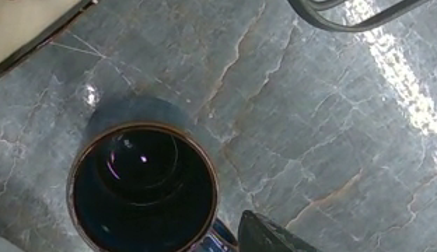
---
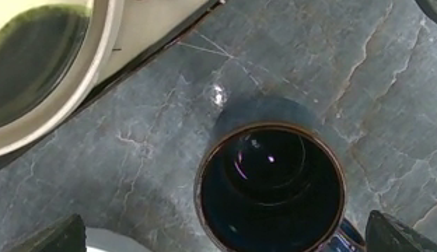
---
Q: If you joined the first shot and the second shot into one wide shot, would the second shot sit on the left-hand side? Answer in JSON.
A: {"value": "yes"}
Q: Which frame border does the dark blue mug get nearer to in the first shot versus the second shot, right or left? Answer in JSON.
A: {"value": "left"}
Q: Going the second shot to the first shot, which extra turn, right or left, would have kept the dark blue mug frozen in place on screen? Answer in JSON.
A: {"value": "left"}
